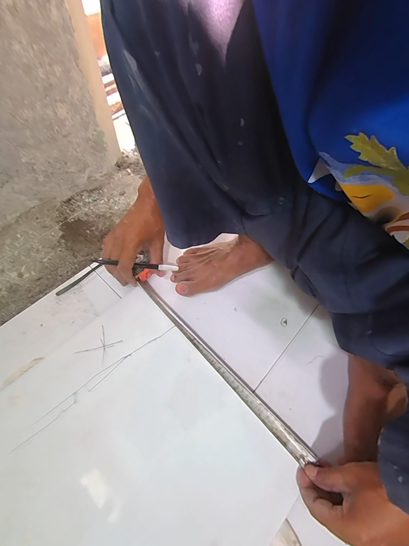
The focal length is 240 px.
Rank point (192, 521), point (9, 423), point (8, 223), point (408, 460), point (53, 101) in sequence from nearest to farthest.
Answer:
point (408, 460) → point (192, 521) → point (9, 423) → point (53, 101) → point (8, 223)

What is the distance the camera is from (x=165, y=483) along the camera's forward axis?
332 mm

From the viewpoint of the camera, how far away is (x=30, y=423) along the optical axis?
0.353 metres

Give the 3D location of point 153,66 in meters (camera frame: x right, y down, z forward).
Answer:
(-0.039, -0.158, 0.187)

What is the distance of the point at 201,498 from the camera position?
0.326 metres

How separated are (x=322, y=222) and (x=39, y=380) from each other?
45.3cm

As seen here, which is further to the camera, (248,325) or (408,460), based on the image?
(248,325)

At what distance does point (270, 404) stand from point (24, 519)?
1.182 ft

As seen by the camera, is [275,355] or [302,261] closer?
[302,261]

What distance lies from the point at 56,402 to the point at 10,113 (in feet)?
1.818

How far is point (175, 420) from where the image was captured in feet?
1.206

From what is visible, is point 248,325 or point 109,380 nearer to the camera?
point 109,380

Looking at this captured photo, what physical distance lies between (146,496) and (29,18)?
2.537 ft

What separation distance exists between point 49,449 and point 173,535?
0.200 metres

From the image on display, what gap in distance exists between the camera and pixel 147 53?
0.589 feet

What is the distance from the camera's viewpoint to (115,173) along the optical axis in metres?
0.729

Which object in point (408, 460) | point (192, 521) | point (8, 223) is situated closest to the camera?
point (408, 460)

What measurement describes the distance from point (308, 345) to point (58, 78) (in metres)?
0.726

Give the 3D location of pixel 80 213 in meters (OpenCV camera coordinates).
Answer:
(-0.334, -0.159, 0.655)

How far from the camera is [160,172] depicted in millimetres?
283

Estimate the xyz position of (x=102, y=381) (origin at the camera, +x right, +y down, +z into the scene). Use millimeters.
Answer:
(-163, 172, 388)

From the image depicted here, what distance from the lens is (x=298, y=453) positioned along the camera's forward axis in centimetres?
35.0

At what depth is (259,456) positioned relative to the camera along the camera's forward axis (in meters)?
0.350
